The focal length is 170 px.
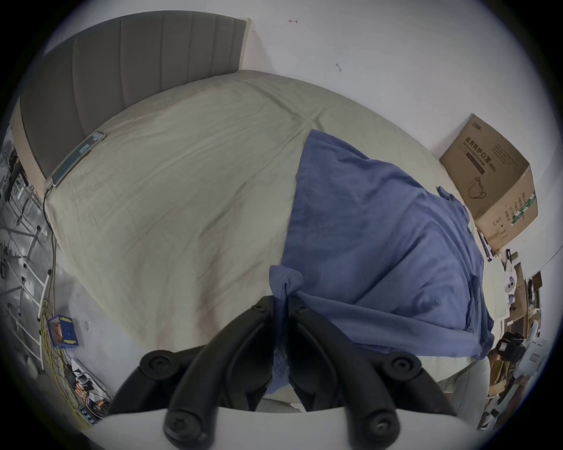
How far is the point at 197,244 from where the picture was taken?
0.139 meters

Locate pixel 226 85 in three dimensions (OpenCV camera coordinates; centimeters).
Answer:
(-19.4, -49.7, 42.9)

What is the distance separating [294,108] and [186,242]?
42.4 centimetres

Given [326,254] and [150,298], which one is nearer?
[150,298]

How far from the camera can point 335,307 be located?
12.7cm

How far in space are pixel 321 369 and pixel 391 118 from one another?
1215 mm

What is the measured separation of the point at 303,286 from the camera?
0.142 metres

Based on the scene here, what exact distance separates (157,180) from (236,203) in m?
0.112

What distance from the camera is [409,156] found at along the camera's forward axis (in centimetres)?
44.5

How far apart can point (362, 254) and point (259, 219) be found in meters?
0.118

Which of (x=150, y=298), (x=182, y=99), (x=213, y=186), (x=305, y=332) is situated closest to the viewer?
(x=305, y=332)

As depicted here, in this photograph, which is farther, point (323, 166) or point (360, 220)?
point (323, 166)

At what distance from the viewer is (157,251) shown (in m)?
0.125

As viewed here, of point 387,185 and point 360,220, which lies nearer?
point 360,220

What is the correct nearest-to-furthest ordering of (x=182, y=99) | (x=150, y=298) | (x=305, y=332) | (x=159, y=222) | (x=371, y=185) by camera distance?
(x=305, y=332) < (x=150, y=298) < (x=159, y=222) < (x=371, y=185) < (x=182, y=99)

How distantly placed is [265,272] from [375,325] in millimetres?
119

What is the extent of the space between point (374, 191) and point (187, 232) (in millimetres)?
252

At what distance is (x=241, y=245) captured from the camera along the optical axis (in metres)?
0.150

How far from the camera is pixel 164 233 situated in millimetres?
136

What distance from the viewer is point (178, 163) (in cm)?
18.7

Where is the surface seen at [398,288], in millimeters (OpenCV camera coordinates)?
(129, 69, 146)

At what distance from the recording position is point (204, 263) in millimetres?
132

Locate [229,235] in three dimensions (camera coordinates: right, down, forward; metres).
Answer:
(-0.050, 0.009, 0.152)
